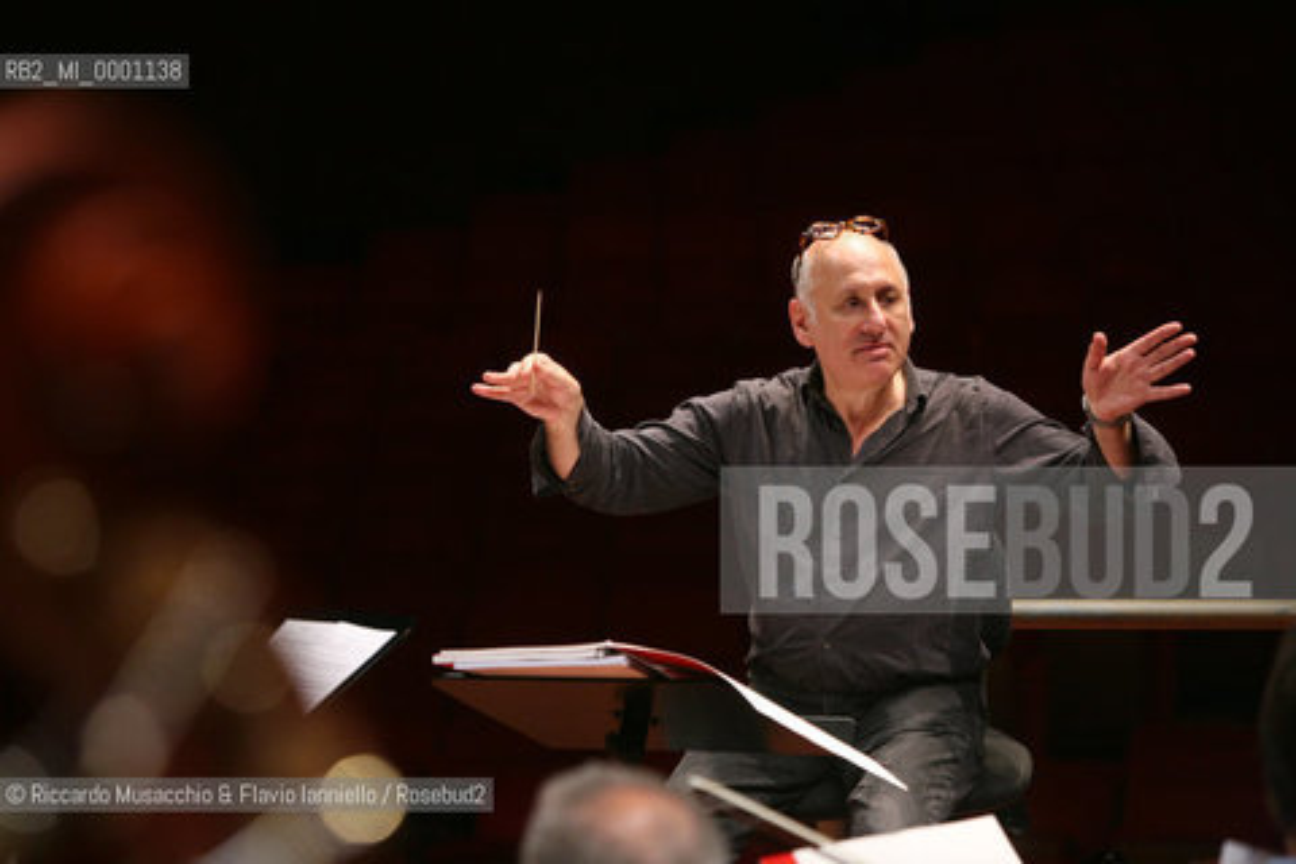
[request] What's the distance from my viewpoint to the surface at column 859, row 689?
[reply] ~297.5 centimetres
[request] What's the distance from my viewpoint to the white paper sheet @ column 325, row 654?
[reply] ~273.7 centimetres
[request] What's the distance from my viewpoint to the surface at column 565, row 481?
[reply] ~303.1 centimetres
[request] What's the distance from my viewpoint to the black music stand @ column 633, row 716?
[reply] ~271.2 centimetres
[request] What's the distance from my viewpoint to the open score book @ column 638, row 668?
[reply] ~257.2 centimetres
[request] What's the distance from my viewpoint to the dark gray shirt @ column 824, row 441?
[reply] ~310.5 centimetres
